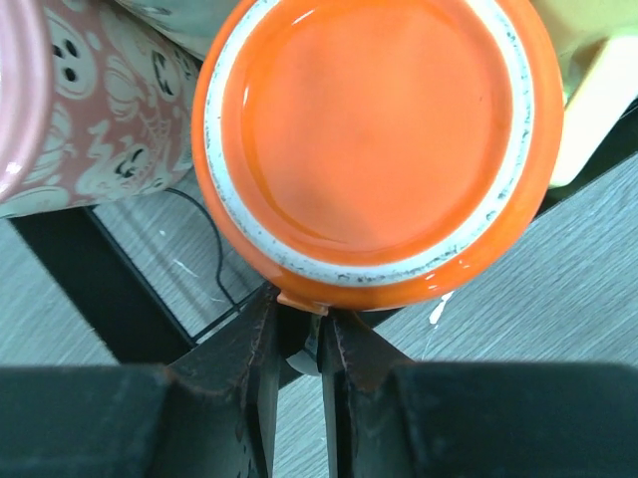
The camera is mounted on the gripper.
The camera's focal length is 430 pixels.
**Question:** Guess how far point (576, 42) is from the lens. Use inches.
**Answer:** Looks like 4.5in.

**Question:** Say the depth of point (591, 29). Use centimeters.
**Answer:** Close to 10.9cm.

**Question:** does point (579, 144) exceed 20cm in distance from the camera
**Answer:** Nope

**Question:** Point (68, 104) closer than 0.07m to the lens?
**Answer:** Nope

